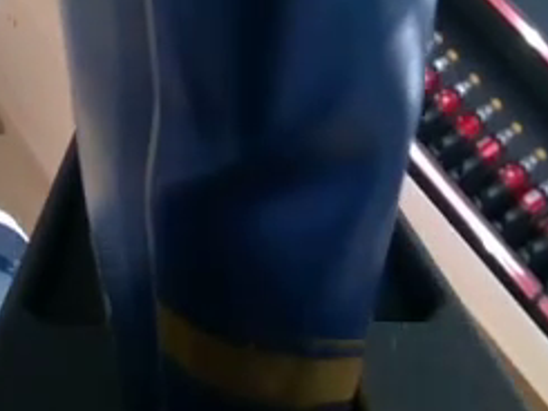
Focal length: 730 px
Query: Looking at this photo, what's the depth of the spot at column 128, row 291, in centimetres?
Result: 6.2 centimetres
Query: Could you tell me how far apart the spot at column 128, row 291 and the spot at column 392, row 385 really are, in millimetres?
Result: 28 millimetres
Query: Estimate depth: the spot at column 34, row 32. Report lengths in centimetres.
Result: 49.6 centimetres
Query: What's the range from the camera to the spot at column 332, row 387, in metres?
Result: 0.068 metres
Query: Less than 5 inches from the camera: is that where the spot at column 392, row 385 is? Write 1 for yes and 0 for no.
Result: 1
